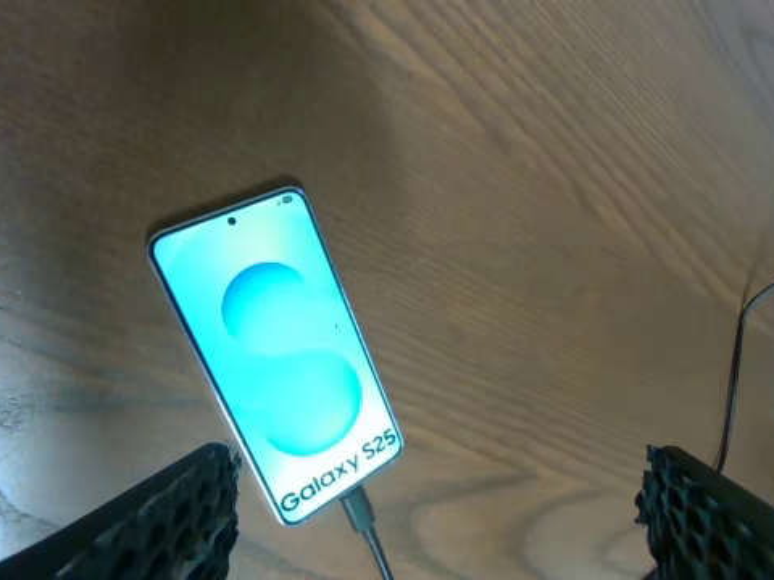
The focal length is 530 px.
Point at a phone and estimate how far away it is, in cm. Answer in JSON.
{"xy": [242, 265], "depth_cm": 22.3}
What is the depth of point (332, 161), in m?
0.252
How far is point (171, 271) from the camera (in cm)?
20.8
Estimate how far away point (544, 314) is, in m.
0.343
